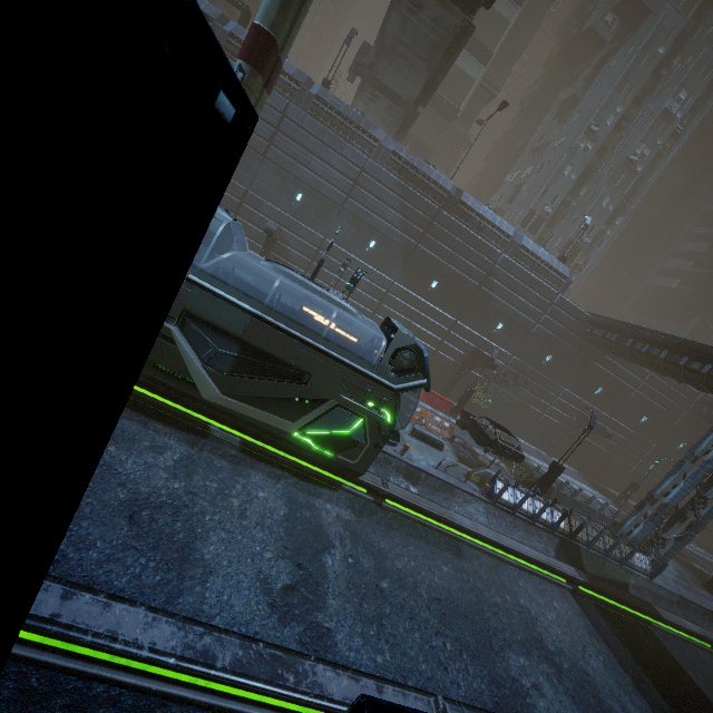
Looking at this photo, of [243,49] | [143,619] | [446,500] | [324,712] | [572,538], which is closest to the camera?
[143,619]

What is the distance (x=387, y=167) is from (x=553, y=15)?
3551 inches

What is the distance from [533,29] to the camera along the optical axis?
39.2 meters

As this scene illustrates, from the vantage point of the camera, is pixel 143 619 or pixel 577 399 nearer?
pixel 143 619

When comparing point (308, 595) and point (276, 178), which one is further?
point (276, 178)

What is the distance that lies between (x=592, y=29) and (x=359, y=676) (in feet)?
205

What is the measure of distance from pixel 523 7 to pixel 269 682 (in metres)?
53.7

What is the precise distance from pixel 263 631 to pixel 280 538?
7.56 ft

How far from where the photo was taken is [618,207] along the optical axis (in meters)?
42.1

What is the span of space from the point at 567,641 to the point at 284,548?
1057cm

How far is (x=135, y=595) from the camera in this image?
6340 mm

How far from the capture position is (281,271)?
10227 millimetres

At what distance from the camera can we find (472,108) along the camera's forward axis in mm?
41594

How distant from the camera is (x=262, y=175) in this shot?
24.1 meters

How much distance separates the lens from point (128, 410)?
403 inches

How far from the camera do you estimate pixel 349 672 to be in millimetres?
6449

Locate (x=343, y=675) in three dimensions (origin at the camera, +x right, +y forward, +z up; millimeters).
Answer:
(-228, 6348, -5683)

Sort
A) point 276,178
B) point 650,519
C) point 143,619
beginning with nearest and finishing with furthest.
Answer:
point 143,619 → point 650,519 → point 276,178

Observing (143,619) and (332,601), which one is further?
(332,601)

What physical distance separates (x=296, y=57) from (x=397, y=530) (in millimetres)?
85055

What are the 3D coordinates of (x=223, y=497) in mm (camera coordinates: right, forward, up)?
(-3492, 9352, -3697)

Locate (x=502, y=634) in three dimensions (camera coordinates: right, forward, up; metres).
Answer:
(4.36, 10.60, -8.27)

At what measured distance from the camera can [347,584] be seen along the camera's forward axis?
909 centimetres
